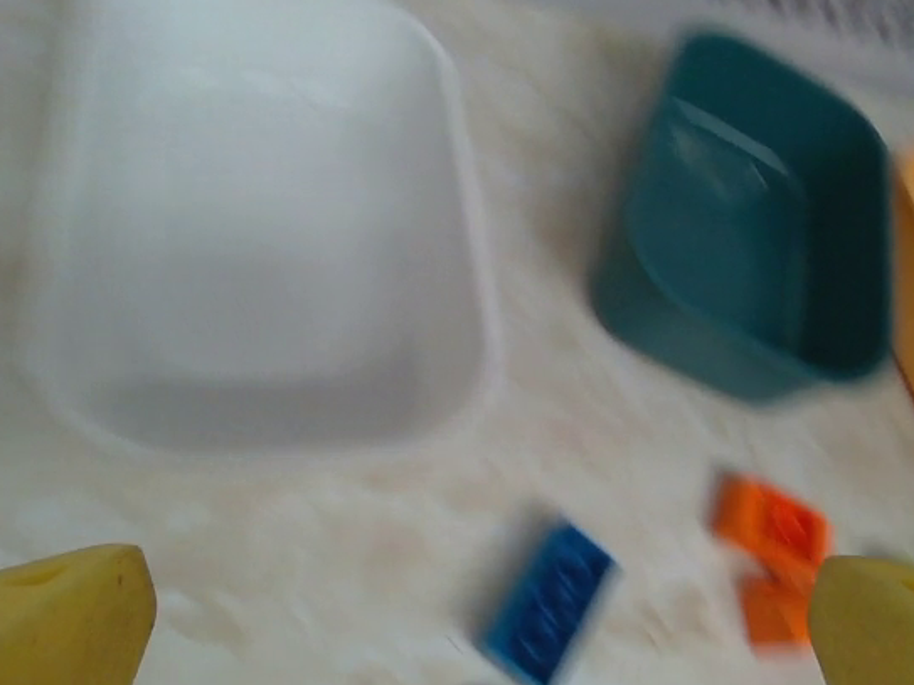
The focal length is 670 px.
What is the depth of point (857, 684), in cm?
8.3
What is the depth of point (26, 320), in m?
0.274
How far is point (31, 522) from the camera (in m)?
0.243
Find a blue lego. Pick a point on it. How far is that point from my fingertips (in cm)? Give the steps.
Where the fingertips would meet: pixel (482, 583), depth ≈ 9.4 cm
Blue lego: pixel (539, 623), depth ≈ 26.7 cm
Forward = object depth - fingertip depth = 26.7 - 9.4 = 17.3 cm
Right of the fingertips ≈ 2.5 cm
Down from the fingertips ≈ 8.0 cm
Distance = √(forward² + right² + down²) = √(17.3² + 2.5² + 8.0²) = 19.2 cm
